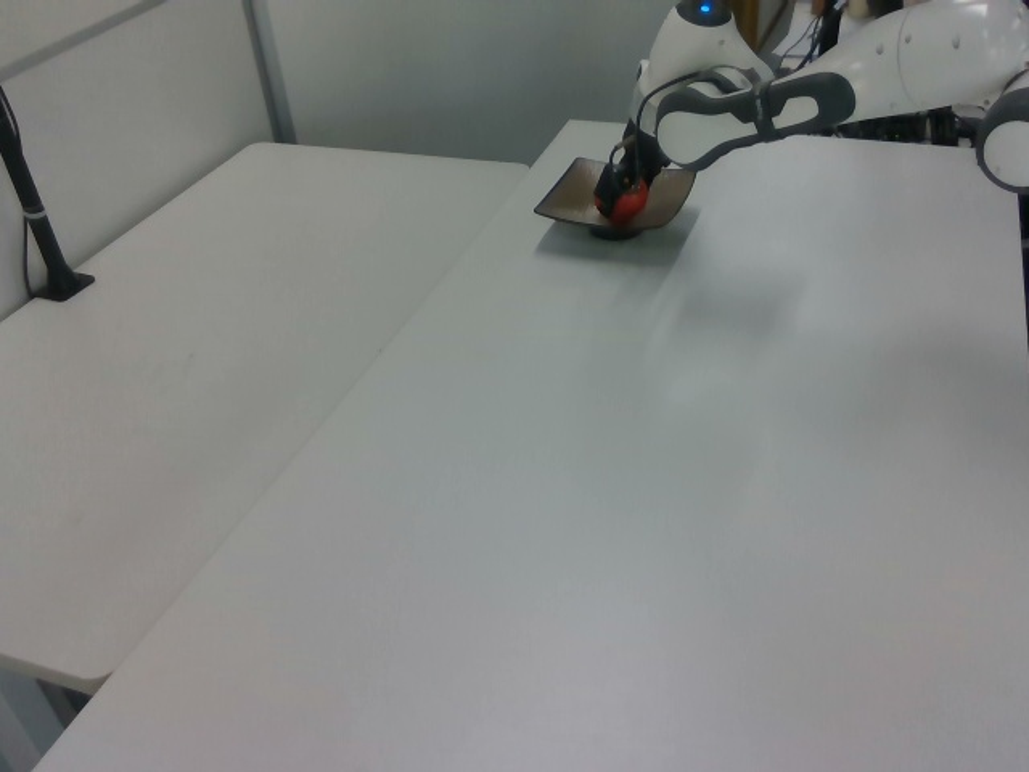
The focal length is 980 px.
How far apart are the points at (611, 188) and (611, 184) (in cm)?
0.8
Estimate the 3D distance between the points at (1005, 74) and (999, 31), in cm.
4.4
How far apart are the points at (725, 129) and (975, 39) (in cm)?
28.3
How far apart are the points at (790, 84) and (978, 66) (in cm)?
19.5
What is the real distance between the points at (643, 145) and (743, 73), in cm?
19.3
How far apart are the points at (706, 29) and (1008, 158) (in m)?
0.416
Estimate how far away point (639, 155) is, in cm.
139.4
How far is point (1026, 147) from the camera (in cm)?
93.3
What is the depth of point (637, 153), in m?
1.394
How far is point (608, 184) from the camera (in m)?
1.421
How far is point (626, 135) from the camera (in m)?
1.400
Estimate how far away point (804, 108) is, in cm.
109.5
